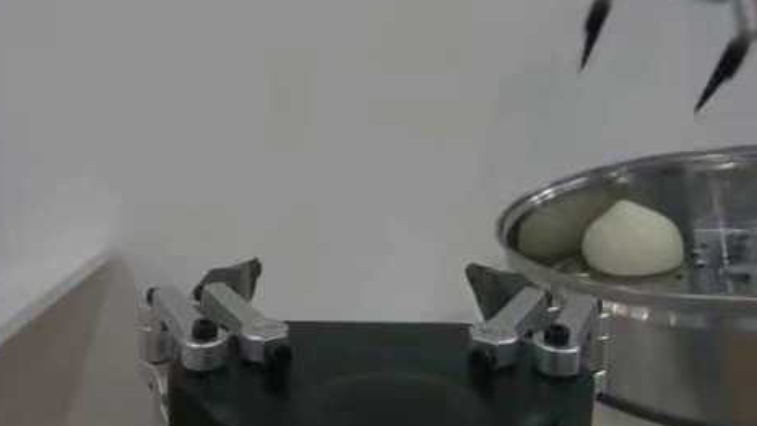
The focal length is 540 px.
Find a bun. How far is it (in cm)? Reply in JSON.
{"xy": [631, 241], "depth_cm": 44.5}
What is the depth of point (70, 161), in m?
0.710
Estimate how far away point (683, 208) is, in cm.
46.9
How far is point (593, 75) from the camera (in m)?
0.696
